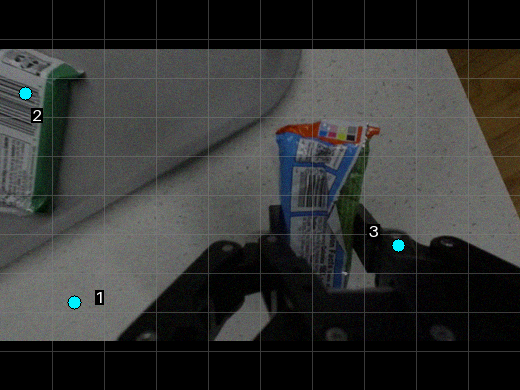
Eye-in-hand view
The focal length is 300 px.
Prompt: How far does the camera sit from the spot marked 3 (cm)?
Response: 11.4 centimeters

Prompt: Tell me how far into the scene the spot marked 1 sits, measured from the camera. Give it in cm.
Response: 28.3 centimeters

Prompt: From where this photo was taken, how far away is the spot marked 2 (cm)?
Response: 18.6 centimeters

